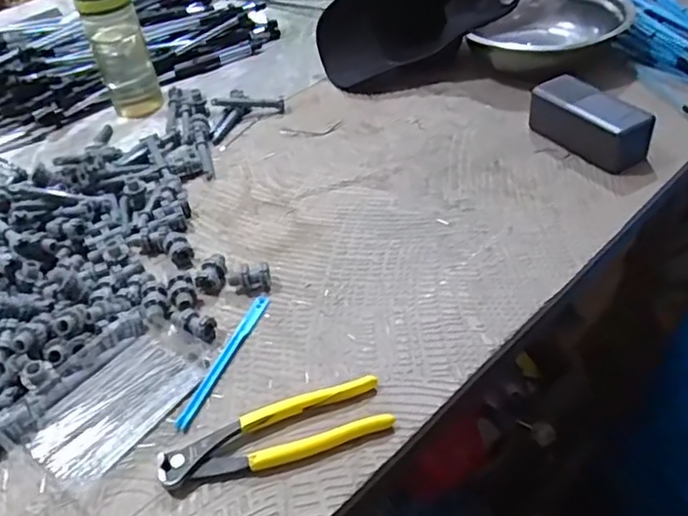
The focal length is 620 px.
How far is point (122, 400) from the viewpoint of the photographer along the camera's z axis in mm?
488

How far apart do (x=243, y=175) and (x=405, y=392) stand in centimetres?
34.6

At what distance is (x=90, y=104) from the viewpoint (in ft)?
2.766

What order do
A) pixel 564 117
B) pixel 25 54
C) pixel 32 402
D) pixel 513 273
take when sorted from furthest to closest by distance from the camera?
pixel 25 54 → pixel 564 117 → pixel 513 273 → pixel 32 402

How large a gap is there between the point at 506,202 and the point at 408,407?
0.834ft

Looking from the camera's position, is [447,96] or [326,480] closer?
[326,480]

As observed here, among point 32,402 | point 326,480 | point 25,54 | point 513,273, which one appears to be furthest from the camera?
point 25,54

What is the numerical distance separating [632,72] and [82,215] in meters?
0.650

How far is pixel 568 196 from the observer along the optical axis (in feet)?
1.993

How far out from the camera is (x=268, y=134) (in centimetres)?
76.3

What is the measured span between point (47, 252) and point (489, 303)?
42.0 centimetres

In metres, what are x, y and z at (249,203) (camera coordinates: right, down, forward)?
(-0.102, -0.059, 0.664)

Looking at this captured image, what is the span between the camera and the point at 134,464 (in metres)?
0.449

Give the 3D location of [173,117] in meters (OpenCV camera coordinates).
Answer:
(-0.222, -0.183, 0.801)

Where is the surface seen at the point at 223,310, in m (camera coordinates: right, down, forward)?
(-0.108, 0.047, 0.549)

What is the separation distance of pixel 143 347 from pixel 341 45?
52.3 cm

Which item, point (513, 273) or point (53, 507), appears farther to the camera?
point (513, 273)

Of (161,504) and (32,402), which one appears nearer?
(161,504)

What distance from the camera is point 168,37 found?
88.3 centimetres

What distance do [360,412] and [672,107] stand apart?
498 mm

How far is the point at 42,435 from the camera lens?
47.1 centimetres

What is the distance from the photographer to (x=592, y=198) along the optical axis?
60.2 centimetres

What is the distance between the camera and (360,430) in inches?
17.48
